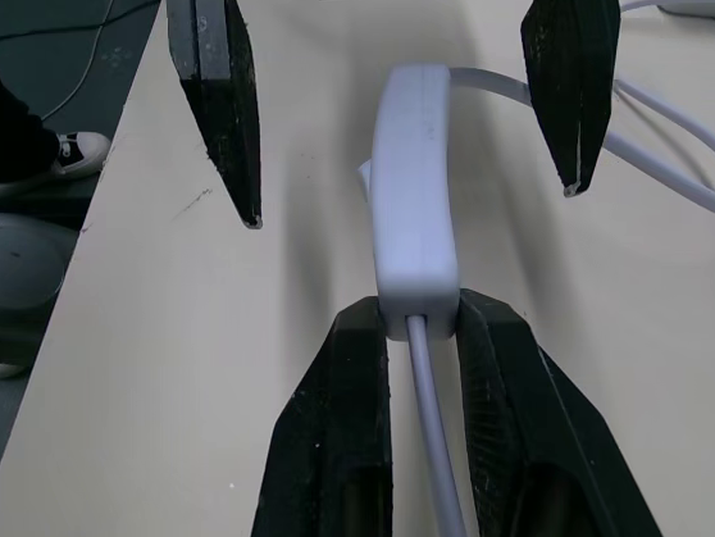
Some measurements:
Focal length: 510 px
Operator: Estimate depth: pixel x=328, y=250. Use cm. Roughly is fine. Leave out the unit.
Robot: 18
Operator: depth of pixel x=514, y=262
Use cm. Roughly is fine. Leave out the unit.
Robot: 18
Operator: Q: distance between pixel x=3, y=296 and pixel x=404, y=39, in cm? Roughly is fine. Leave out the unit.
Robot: 28
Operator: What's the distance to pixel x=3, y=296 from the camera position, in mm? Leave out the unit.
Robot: 306
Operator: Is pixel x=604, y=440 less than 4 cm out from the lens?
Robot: nope
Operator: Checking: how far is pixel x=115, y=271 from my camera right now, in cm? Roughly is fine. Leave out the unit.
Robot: 18
